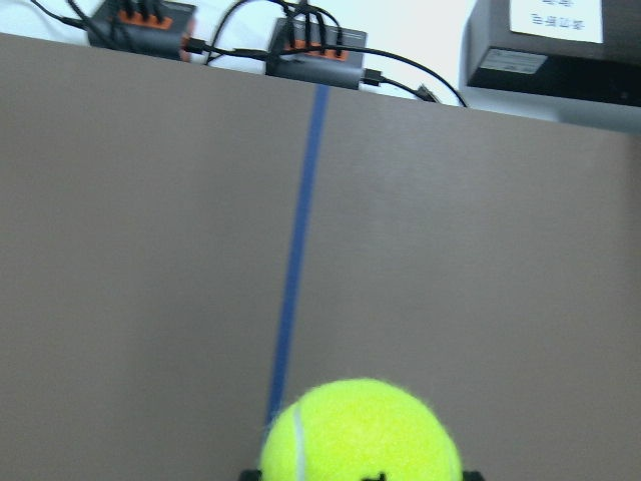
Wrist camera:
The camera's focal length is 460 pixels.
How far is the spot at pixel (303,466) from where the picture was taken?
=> 127 millimetres.
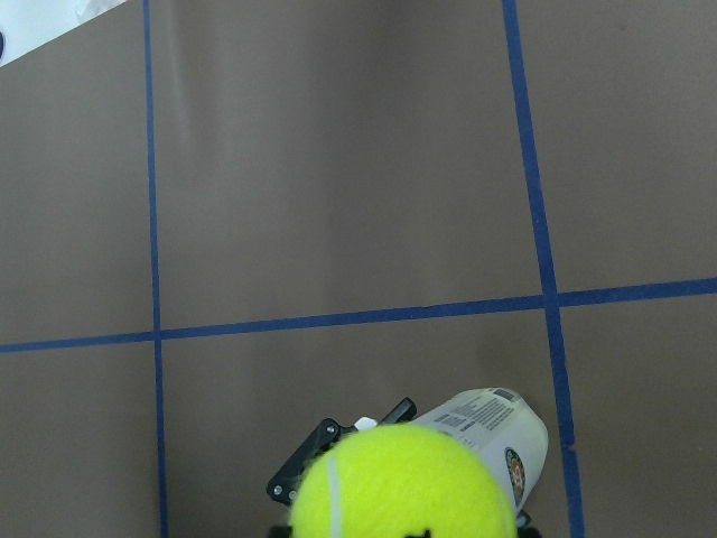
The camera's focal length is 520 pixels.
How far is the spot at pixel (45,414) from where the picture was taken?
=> 629 millimetres.
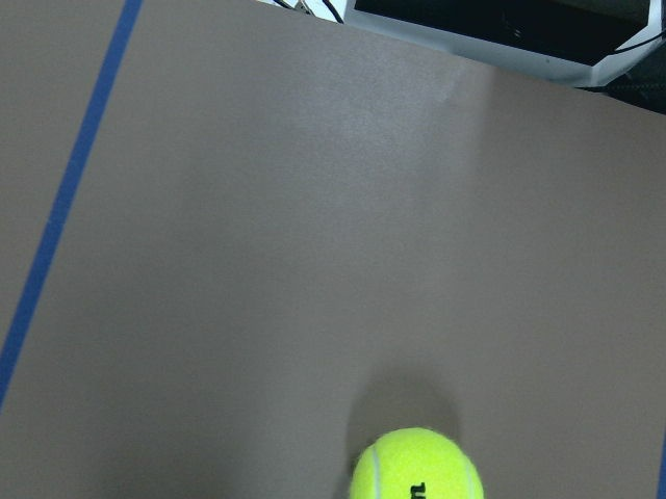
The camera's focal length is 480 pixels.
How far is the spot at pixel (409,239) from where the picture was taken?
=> 310 millimetres.
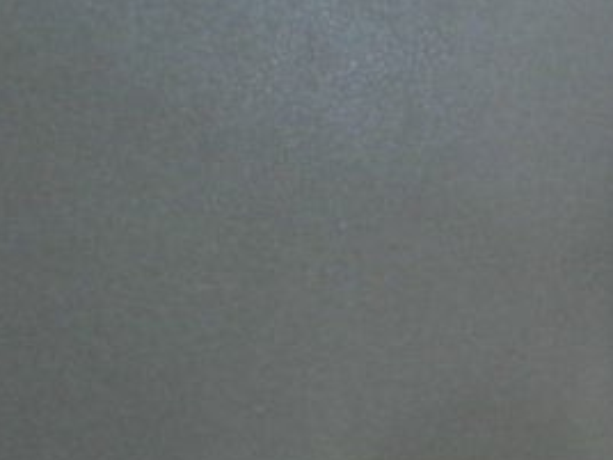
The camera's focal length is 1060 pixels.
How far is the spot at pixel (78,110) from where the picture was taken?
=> 198 millimetres.
